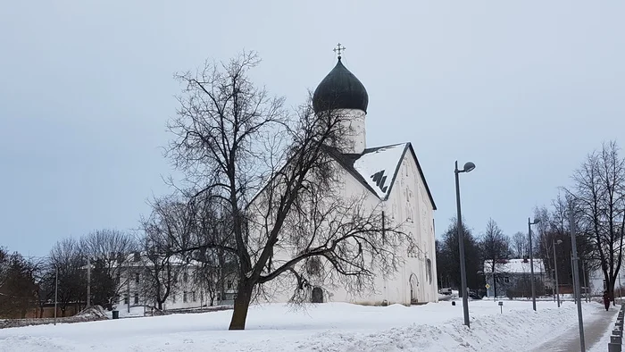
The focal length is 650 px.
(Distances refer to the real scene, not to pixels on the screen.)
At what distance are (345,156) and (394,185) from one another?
88.3ft

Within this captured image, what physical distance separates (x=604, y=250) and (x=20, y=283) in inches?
1927

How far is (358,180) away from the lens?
165 ft

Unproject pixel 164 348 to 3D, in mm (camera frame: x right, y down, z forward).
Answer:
(-3619, 4231, 15961)

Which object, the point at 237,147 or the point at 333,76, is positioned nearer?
the point at 237,147

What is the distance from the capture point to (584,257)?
53.4m

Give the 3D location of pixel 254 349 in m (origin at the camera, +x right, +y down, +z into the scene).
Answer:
(-1.39, 4.13, 15.49)

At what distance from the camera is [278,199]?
2408cm

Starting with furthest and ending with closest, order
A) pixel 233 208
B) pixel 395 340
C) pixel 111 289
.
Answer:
pixel 111 289
pixel 233 208
pixel 395 340

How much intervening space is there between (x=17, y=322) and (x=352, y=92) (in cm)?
3115

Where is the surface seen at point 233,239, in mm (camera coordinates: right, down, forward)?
(-2847, 2300, 23484)

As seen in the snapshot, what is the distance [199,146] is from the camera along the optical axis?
23172 mm

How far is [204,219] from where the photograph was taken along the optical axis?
74.8 ft

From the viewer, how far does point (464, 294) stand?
21484 millimetres

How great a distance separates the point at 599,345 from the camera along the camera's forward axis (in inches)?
776

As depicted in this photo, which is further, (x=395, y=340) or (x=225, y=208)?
(x=225, y=208)

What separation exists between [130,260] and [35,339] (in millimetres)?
59293

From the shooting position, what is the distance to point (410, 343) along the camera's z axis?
16.8m

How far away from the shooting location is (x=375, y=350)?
15.7 metres

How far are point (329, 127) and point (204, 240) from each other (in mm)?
5990

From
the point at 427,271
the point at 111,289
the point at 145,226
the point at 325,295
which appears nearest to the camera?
the point at 145,226

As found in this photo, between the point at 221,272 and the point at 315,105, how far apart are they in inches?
275

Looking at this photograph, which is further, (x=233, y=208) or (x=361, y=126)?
(x=361, y=126)
